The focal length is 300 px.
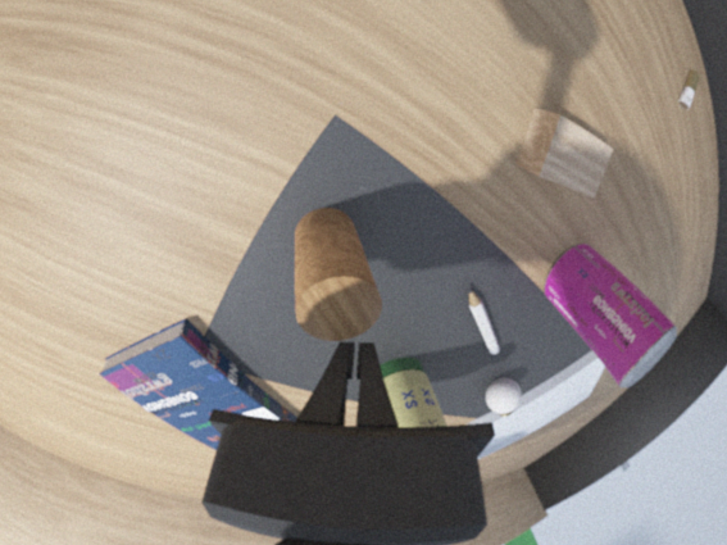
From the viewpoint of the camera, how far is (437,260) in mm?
199

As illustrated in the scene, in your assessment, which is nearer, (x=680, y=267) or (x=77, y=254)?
(x=77, y=254)

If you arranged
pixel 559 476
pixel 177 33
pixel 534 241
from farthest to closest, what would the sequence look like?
pixel 559 476 → pixel 534 241 → pixel 177 33

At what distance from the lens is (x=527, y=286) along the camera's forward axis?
237 mm

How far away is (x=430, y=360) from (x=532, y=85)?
9.57 inches

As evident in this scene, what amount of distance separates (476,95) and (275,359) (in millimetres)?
232

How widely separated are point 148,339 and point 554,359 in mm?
475

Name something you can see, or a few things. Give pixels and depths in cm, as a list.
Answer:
- block [563,153]: 13.9 cm
- cylinder [332,278]: 11.0 cm
- can [609,313]: 16.5 cm
- pencil [484,322]: 23.5 cm
- tray [544,402]: 45.0 cm
- book [187,381]: 19.7 cm

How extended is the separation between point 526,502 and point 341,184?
144.8 centimetres

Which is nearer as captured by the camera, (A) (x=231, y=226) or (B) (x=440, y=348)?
(A) (x=231, y=226)

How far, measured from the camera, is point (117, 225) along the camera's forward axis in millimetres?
135

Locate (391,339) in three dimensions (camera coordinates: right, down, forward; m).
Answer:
(0.023, 0.054, 0.238)

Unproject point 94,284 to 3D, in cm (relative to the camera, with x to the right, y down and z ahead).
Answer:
(-19.2, 0.7, 15.1)

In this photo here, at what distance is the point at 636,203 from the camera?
208 mm

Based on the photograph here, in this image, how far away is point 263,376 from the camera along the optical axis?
23.6 cm

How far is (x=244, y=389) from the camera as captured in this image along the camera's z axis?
218 mm

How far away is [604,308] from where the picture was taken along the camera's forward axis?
0.17 metres

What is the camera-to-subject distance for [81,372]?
19.4cm
